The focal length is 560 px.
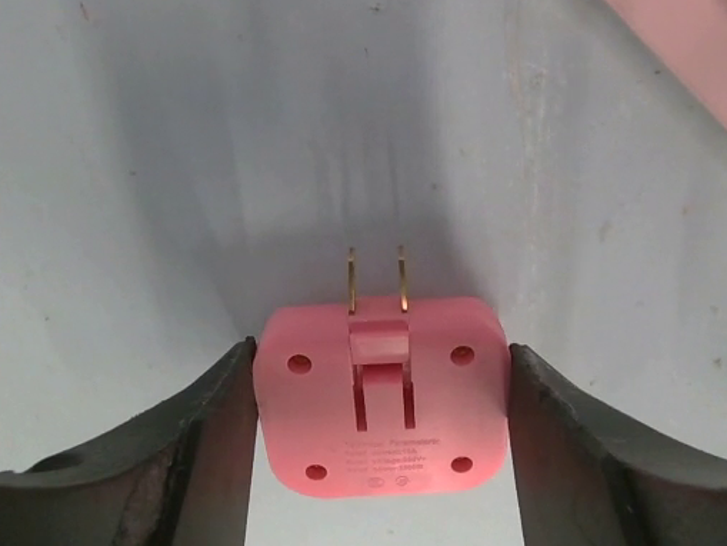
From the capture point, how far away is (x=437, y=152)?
13.5 cm

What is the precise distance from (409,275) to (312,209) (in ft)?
0.101

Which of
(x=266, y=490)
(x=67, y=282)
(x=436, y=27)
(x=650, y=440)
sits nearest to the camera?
(x=650, y=440)

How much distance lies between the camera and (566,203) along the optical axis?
141 millimetres

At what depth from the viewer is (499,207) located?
0.141m

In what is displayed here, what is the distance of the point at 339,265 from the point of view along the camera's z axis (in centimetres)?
14.7

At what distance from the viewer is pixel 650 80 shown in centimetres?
12.9

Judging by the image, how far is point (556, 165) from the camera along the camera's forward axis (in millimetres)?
137

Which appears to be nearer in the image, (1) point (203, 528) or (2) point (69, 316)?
(1) point (203, 528)

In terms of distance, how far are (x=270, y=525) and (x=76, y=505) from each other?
0.141 m

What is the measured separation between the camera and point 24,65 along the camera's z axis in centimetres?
12.5

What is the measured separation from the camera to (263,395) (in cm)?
13.8

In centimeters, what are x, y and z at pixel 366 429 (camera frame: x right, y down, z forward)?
(0.1, 4.0, 14.2)

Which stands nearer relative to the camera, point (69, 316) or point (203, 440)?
point (203, 440)

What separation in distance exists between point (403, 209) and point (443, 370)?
4.1 centimetres

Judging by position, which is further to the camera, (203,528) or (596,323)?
(596,323)

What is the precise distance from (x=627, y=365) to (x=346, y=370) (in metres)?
0.090

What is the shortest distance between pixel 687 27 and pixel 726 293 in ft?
0.280

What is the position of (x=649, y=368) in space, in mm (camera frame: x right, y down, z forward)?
(88, 29, 165)

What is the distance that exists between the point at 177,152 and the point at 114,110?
0.051 ft

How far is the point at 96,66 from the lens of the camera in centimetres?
12.5

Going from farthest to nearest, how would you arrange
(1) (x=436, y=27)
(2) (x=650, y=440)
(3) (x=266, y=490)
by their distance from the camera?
(3) (x=266, y=490) > (1) (x=436, y=27) > (2) (x=650, y=440)

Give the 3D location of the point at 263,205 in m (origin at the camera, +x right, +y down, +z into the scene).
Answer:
(-0.024, -0.017, 0.140)
